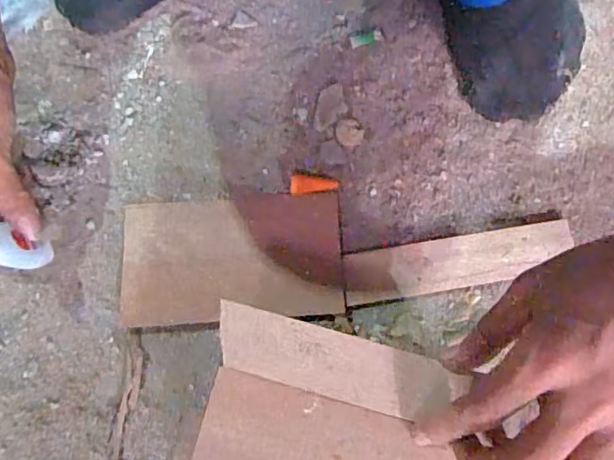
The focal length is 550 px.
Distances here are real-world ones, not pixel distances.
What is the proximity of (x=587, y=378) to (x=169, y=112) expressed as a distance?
0.329m

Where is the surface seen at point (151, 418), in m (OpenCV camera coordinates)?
(-0.106, 0.128, 0.375)

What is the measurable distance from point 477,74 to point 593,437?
26.2 cm

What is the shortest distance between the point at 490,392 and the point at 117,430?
0.830 feet

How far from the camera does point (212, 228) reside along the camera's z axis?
0.396 meters

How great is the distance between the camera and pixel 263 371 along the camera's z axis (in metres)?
0.299

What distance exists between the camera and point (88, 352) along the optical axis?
1.254ft

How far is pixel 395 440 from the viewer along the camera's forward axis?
0.290 m

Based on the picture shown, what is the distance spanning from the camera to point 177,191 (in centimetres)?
40.5

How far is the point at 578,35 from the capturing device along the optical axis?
0.402 m

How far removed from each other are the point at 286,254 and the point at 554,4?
0.260 m

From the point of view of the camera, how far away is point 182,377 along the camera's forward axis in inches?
15.01

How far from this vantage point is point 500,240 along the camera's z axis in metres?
0.389

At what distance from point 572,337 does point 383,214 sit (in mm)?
187

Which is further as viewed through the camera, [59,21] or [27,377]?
[59,21]

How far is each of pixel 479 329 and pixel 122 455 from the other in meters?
0.249

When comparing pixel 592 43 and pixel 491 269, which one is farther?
pixel 592 43

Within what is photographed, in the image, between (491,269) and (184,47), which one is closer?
(491,269)

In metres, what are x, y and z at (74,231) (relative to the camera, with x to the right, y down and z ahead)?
(-0.169, 0.001, 0.401)

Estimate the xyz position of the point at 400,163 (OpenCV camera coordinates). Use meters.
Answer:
(0.069, -0.049, 0.406)

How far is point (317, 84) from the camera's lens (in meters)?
0.416
